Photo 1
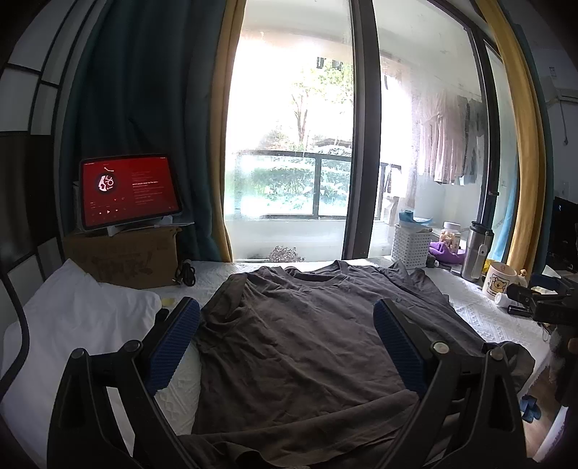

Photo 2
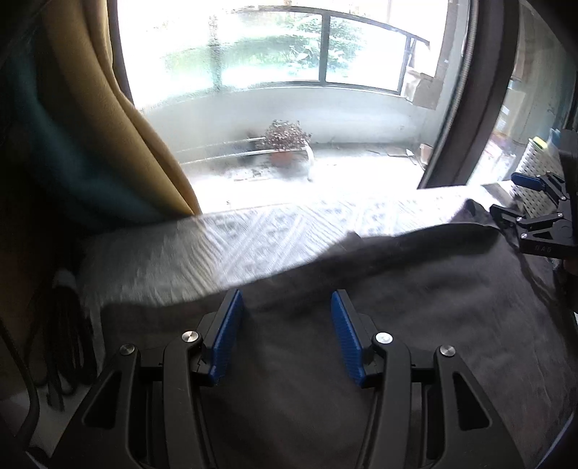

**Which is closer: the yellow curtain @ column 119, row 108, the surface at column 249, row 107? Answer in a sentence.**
Between the yellow curtain @ column 119, row 108 and the surface at column 249, row 107, the one that comes first in depth is the yellow curtain @ column 119, row 108.

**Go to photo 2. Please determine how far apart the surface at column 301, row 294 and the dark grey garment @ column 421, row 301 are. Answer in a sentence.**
The estimated distance from the dark grey garment @ column 421, row 301 to the surface at column 301, row 294 is 92 mm.

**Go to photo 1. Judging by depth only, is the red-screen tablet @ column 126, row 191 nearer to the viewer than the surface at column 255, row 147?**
yes

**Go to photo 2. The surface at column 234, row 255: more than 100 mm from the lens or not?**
yes

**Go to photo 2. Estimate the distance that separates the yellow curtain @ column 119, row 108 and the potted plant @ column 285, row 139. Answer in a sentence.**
The vector from the yellow curtain @ column 119, row 108 to the potted plant @ column 285, row 139 has a length of 1412 mm.

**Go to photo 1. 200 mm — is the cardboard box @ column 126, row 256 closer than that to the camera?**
no

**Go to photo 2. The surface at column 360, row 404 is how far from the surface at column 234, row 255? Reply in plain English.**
Straight-line distance, the surface at column 234, row 255 to the surface at column 360, row 404: 138 mm.

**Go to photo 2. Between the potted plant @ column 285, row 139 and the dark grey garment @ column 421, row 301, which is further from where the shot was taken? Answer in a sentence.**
Between the potted plant @ column 285, row 139 and the dark grey garment @ column 421, row 301, the one that lies farther from the camera is the potted plant.

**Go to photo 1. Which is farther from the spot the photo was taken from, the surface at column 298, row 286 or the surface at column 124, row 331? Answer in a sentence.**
Of the surface at column 298, row 286 and the surface at column 124, row 331, the camera is farther from the surface at column 298, row 286.

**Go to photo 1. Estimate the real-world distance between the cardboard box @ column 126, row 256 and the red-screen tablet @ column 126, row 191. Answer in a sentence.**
The actual distance between the cardboard box @ column 126, row 256 and the red-screen tablet @ column 126, row 191 is close to 140 mm.

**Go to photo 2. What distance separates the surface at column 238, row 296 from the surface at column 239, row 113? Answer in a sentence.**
The direct distance between the surface at column 238, row 296 and the surface at column 239, row 113 works out to 1563 mm.

